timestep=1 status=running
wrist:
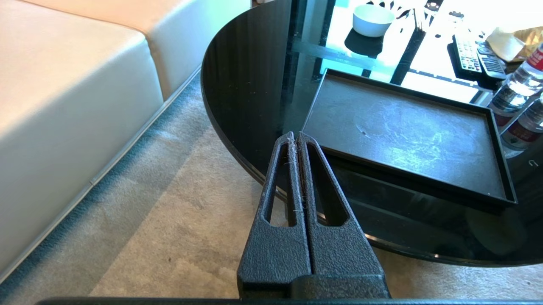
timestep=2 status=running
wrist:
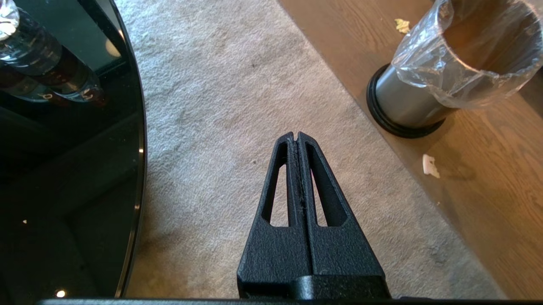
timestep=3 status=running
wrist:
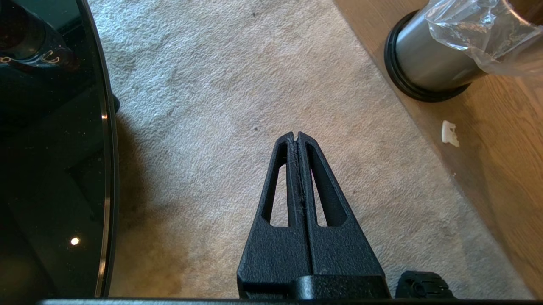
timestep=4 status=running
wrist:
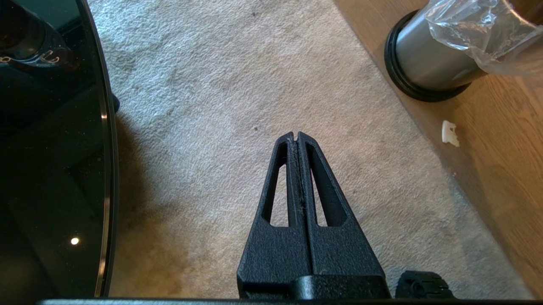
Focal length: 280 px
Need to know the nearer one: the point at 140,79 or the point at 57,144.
the point at 57,144
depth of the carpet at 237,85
0.669 metres
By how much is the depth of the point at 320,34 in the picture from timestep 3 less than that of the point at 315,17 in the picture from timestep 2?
0.172 metres
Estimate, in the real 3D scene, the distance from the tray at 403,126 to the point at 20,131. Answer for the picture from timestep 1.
0.749 metres
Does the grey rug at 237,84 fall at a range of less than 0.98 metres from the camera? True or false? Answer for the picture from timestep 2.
true
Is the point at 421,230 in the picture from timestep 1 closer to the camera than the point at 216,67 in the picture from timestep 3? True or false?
true
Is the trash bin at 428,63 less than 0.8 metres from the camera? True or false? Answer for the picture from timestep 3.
true
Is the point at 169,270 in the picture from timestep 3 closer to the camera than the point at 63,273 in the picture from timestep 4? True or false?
false
